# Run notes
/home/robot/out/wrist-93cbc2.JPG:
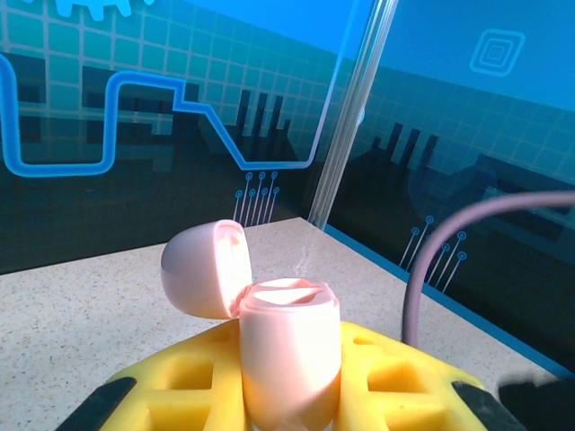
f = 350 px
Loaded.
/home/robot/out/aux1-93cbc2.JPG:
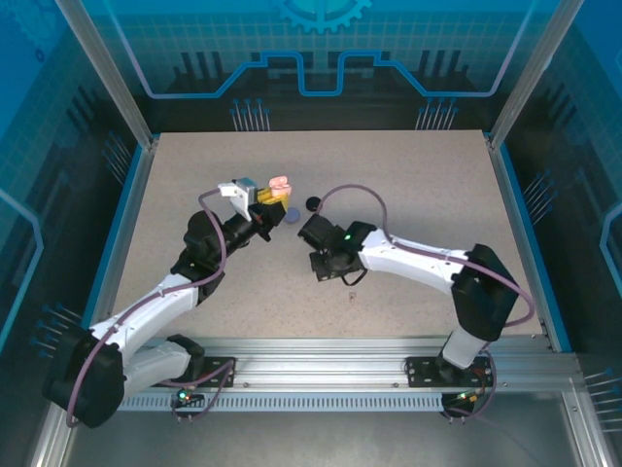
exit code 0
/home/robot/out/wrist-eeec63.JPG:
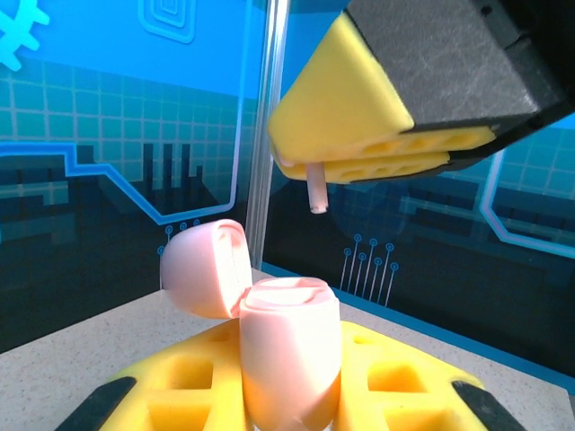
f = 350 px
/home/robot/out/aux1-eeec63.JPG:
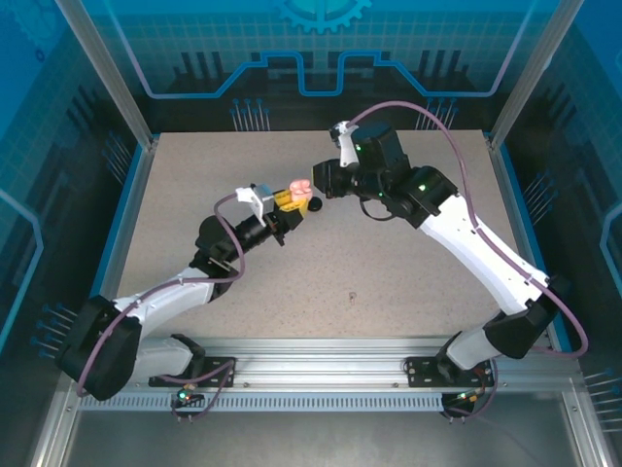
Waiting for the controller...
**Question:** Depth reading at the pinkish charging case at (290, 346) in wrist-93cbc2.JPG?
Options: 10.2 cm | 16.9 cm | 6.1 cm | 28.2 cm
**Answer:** 6.1 cm

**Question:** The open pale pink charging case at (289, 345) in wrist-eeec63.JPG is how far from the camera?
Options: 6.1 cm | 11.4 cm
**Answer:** 6.1 cm

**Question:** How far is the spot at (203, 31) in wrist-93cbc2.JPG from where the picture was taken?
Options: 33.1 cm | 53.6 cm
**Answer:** 53.6 cm

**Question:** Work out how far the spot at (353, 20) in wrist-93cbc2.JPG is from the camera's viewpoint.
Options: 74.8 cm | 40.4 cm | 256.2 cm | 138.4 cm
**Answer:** 74.8 cm

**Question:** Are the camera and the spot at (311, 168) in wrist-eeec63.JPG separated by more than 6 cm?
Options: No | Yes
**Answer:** Yes

